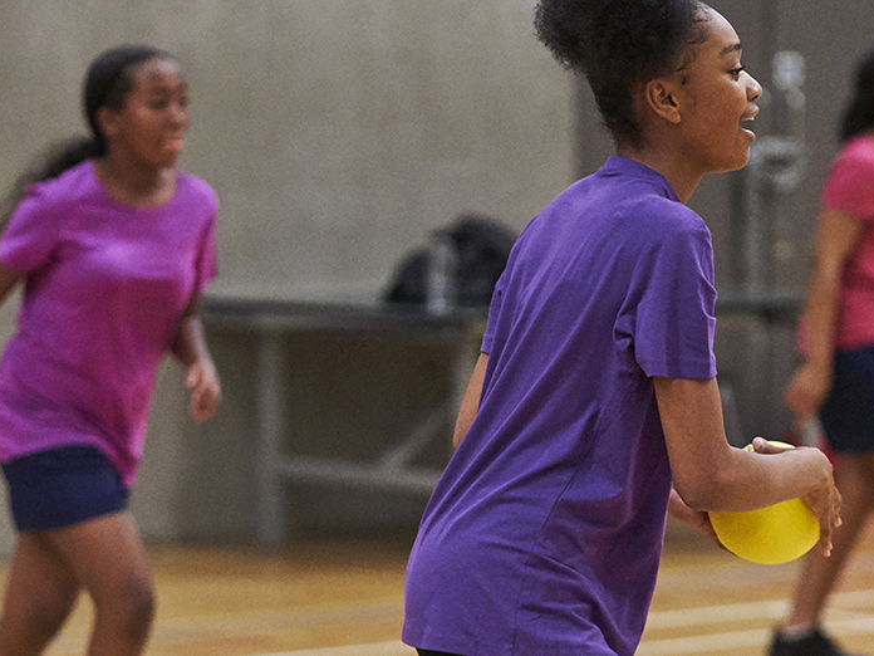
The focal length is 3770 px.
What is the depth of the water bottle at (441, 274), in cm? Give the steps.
Edge pixels: (442, 235), (440, 314)
Actual size ≈ 31.8 cm
Apparent size = √((442 − 440)² + (314 − 235)²) = 79 px
Distance from the camera = focal length × actual size ÷ apparent size = 3770 × 31.8 ÷ 79 = 1517.5 cm
